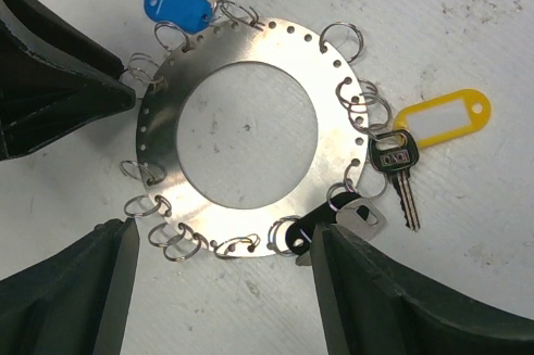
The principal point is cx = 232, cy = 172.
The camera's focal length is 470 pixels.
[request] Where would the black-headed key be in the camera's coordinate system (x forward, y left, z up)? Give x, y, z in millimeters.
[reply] (245, -85, 5)
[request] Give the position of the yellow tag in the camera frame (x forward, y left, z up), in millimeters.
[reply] (243, -109, 28)
